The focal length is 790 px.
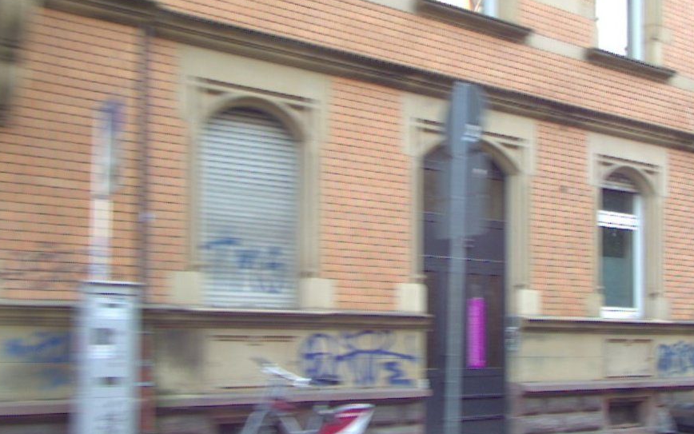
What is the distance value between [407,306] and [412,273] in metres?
0.37

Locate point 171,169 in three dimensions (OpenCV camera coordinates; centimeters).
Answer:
(-164, -42, 741)

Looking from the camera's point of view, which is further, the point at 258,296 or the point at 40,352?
the point at 258,296

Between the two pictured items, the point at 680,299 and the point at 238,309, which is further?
the point at 680,299

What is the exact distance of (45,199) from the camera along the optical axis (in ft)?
21.8

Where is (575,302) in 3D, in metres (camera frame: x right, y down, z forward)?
(2.98, 1.08, 10.29)

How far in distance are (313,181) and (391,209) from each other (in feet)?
3.33

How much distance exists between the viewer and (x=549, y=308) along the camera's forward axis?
1000 cm

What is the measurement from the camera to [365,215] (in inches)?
338

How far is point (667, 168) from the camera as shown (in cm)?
1157

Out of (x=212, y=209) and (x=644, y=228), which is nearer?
(x=212, y=209)

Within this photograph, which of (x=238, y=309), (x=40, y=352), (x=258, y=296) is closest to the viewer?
(x=40, y=352)

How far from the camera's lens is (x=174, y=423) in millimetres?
7061

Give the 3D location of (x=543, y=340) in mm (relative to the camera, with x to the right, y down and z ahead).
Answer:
(2481, 1500, 9898)

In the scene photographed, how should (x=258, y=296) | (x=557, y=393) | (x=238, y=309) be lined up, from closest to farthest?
(x=238, y=309), (x=258, y=296), (x=557, y=393)

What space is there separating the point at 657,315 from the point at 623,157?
2.20 metres

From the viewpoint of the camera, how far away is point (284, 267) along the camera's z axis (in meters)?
8.24

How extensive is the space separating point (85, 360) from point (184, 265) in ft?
5.14

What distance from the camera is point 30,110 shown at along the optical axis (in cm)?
665

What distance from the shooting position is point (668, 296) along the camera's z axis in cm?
1135

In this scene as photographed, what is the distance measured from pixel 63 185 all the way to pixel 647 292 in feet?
26.5

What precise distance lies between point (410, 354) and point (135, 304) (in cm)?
324

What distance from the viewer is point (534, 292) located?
9867mm
